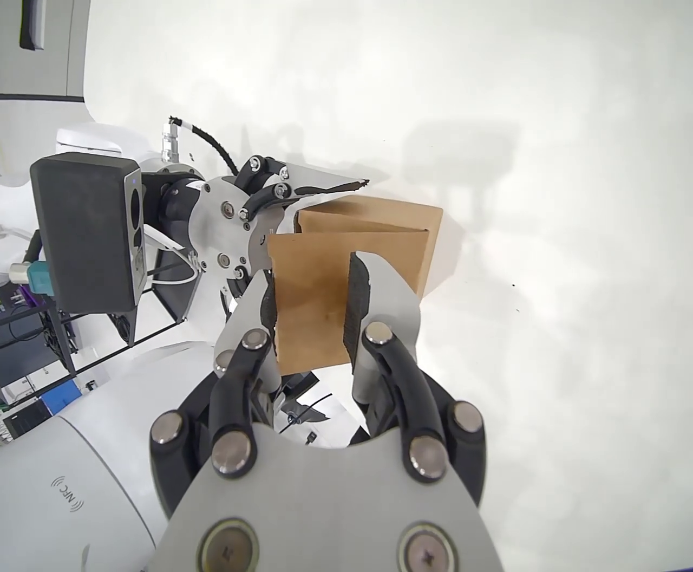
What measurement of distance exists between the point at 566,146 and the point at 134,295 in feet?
0.828

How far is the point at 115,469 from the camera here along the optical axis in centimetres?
25.4

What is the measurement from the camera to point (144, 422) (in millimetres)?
293

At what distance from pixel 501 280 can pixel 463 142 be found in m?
0.105

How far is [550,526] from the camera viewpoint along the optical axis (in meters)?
0.237

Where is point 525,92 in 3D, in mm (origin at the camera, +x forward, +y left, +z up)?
(147, -118, 114)

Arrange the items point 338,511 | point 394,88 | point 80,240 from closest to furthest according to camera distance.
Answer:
point 338,511, point 80,240, point 394,88

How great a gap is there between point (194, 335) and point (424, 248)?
2083 mm

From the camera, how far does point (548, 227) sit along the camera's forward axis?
166 mm

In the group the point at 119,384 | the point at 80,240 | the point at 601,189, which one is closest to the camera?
the point at 80,240

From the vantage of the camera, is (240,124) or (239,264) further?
(240,124)

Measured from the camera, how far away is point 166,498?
0.055 meters

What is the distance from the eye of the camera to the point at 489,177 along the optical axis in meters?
0.174

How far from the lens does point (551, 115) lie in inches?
5.70

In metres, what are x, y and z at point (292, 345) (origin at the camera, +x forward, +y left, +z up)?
(0.139, 0.024, -0.037)

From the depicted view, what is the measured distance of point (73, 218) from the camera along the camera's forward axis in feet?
0.308

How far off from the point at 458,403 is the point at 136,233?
0.147 metres

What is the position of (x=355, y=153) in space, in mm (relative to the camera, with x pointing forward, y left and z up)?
(215, -16, 104)

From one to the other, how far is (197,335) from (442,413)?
82.18 inches

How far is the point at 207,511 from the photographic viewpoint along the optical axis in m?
0.047

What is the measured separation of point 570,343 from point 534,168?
5.15 inches

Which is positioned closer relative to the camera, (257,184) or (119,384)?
(257,184)

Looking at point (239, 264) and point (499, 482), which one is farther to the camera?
point (499, 482)
